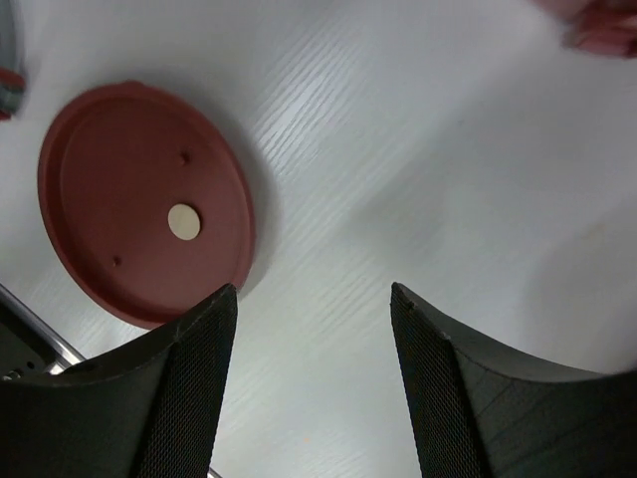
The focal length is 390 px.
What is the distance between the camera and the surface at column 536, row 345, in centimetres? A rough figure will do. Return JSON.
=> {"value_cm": 21}
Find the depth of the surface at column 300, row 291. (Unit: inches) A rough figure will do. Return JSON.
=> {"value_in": 9}
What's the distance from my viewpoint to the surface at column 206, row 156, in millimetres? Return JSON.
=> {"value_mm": 213}
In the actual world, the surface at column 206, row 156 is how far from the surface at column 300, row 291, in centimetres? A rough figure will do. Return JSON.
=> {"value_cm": 9}
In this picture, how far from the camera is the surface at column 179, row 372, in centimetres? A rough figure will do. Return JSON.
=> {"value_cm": 9}
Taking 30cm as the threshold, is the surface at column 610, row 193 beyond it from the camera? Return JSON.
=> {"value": false}
